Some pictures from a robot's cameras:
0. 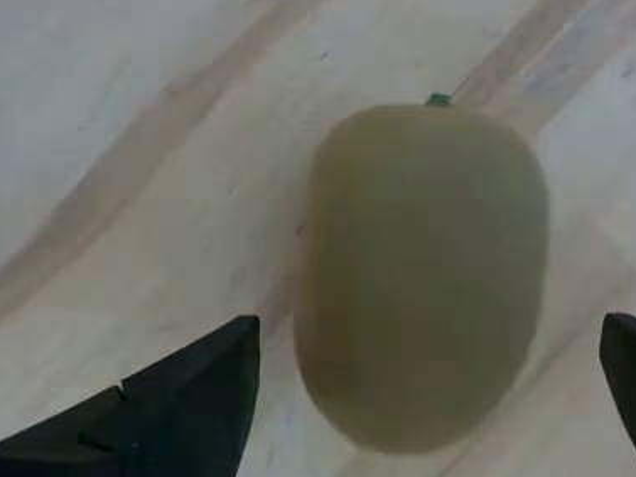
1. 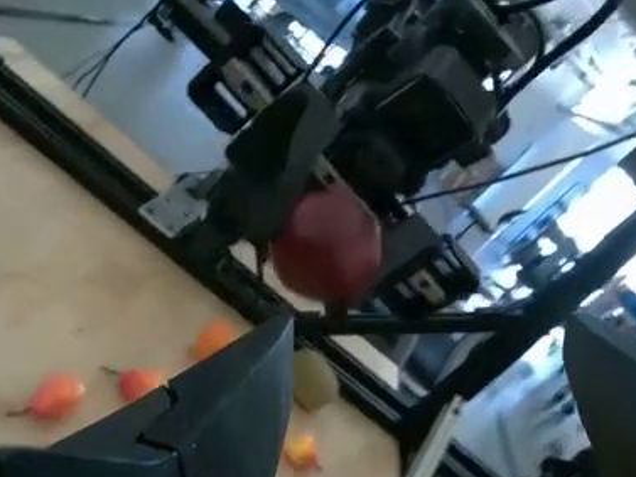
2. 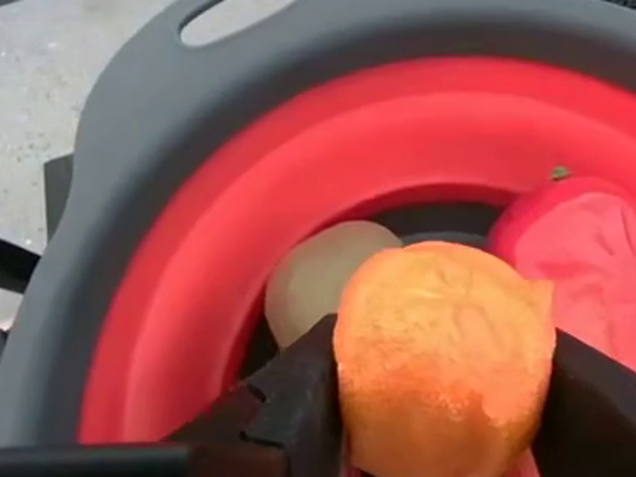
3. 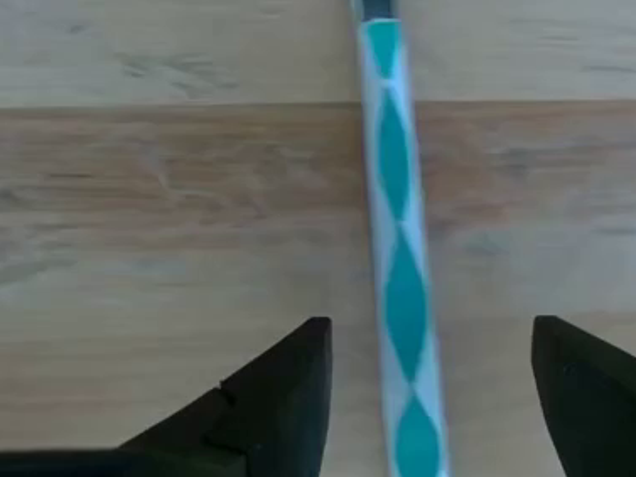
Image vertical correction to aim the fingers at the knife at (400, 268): Up.
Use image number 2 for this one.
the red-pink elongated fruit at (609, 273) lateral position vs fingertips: Right: 1.8 in.
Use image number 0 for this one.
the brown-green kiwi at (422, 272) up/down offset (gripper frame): Up: 0.8 in.
